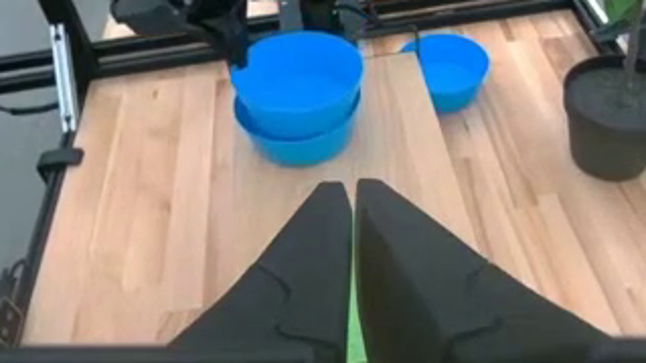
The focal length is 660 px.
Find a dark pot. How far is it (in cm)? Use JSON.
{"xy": [626, 118], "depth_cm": 67.2}
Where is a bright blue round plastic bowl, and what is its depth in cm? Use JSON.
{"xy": [454, 59], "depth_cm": 84.8}
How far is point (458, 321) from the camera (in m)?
0.063
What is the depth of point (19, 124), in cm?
223.7
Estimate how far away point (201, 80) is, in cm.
95.7
